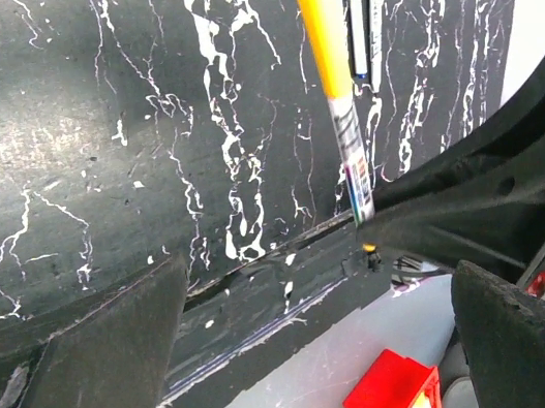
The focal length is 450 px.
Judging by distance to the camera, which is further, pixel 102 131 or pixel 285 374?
pixel 285 374

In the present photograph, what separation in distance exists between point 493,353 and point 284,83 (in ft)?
0.943

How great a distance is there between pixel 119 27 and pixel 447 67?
39.9cm

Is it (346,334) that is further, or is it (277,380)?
(346,334)

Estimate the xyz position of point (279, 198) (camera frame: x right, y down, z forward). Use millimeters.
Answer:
(7, -4, 386)

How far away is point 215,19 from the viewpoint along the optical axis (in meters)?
0.297

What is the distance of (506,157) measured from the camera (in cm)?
18.7

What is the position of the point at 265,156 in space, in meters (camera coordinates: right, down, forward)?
(-0.005, -0.038, 0.361)

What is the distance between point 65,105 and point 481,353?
0.236 m

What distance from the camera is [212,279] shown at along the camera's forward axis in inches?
14.24

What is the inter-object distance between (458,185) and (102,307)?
0.146 metres

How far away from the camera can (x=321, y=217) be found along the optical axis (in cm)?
43.4

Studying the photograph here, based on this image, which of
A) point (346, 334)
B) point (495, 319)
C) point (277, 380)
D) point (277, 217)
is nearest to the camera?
point (495, 319)

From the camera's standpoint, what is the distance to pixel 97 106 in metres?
0.265

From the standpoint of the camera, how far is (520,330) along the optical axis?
0.089m

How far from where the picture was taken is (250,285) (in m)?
0.396

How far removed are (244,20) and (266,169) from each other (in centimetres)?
11.4

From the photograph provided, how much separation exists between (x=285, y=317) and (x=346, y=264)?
0.096m

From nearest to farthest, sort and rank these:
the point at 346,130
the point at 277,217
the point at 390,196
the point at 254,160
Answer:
the point at 346,130 → the point at 390,196 → the point at 254,160 → the point at 277,217

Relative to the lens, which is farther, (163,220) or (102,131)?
(163,220)

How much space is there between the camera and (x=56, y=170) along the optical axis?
259 millimetres

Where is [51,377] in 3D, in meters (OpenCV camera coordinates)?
(-0.038, 0.030, 0.081)

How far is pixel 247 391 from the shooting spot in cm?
43.1
